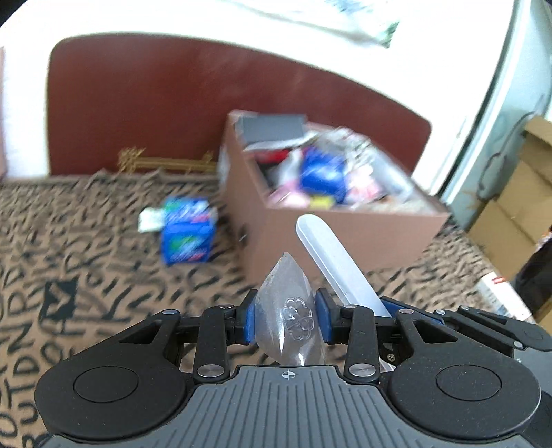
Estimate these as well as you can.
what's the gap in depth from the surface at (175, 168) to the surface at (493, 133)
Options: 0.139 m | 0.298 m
0.298 m
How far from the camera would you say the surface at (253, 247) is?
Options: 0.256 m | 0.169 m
0.256 m
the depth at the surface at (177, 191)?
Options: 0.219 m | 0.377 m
0.377 m
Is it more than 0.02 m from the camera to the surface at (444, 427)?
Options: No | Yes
Yes
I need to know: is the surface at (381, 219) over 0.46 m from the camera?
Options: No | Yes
No
